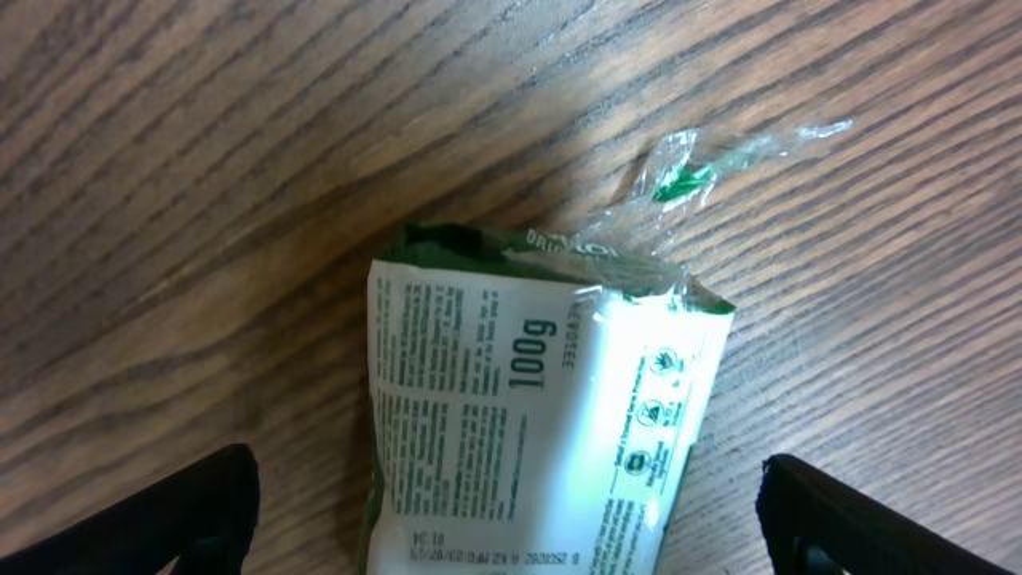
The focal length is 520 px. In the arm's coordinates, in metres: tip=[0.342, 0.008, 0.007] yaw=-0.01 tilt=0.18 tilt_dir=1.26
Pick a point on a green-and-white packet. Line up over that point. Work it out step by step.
Green-and-white packet: pixel (543, 417)
Where the gripper would land: (508, 472)
Offset right in the picture ≈ 0.005 m
Offset up in the picture ≈ 0.019 m
Picture right, in the arm's axes = (cos(yaw), sin(yaw)) = (cos(-0.01), sin(-0.01)) = (1.000, -0.010)
Picture up, in the arm's axes = (-sin(yaw), cos(yaw)) = (0.010, 1.000)
Move = offset right · picture right + offset up · picture up = 0.005 · (1.000, -0.010) + 0.019 · (0.010, 1.000) = (0.005, 0.019) m
Target = tip + move = (0.342, 0.008) + (0.005, 0.019) = (0.347, 0.027) m
Length of the move = √(0.005² + 0.019²) = 0.01965 m
Lined up already (within 0.02 m)? 0.01965 < 0.02, so yes
